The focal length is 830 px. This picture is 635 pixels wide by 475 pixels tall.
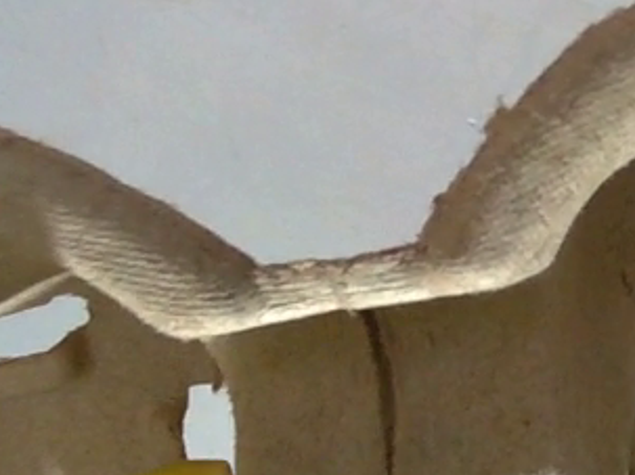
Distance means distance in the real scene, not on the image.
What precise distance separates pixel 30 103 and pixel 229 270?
229 millimetres

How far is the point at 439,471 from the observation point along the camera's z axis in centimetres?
6.7

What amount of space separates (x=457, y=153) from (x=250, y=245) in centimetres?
6.8

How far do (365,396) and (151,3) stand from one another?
21.0cm

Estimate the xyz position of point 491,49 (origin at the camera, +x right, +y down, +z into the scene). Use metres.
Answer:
(0.048, -0.052, 0.222)

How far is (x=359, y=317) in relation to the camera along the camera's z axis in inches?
2.80

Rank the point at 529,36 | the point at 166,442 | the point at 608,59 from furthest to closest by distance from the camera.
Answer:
the point at 529,36
the point at 166,442
the point at 608,59

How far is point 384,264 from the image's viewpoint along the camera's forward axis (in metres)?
0.063

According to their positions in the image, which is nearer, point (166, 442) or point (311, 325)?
point (311, 325)

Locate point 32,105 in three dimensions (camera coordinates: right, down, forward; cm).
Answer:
(-8.8, -4.2, 27.2)

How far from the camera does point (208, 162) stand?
254 mm

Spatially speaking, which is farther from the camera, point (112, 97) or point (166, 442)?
point (112, 97)

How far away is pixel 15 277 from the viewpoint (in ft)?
0.263

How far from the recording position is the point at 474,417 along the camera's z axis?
6.8cm

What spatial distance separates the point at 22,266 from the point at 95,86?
19.9cm

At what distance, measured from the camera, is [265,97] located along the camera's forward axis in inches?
9.67

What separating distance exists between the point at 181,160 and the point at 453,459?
201 millimetres

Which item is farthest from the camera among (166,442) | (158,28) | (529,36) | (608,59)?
(158,28)

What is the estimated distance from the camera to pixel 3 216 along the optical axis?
66mm

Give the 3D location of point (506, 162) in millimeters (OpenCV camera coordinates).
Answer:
(13, -5, 54)

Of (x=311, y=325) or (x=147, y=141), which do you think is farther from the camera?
(x=147, y=141)

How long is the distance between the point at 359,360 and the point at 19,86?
0.231 m

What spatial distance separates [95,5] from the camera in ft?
0.857
